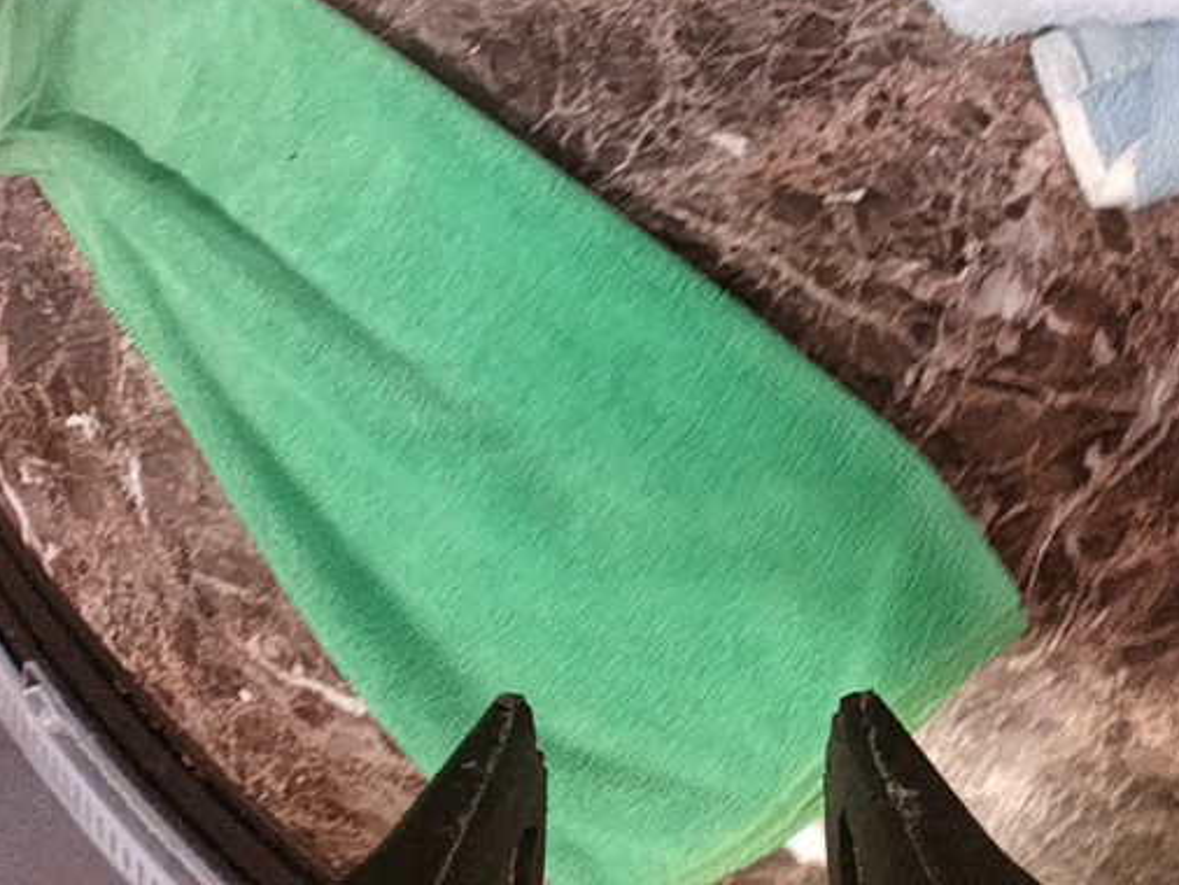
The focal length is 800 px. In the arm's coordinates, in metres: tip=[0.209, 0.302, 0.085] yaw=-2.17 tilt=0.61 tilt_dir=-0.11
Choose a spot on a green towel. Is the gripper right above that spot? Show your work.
Green towel: pixel (509, 448)
Going straight down, the gripper lands at: (793, 598)
Offset right in the image ≈ -0.068 m
Offset up in the image ≈ 0.031 m
Image right, in the arm's axes = (cos(yaw), sin(yaw)) = (cos(-2.17), sin(-2.17)) = (-0.564, -0.826)
Image up, in the arm's axes = (-sin(yaw), cos(yaw)) = (0.826, -0.564)
Move = offset right · image right + offset up · image up = -0.068 · (-0.564, -0.826) + 0.031 · (0.826, -0.564) = (0.064, 0.039) m
Target = tip + move = (0.209, 0.302) + (0.064, 0.039) = (0.273, 0.341) m
Distance to move = √(0.064² + 0.039²) = 0.075 m
Lined up (within 0.02 m)? 0.075 ≥ 0.02, so no
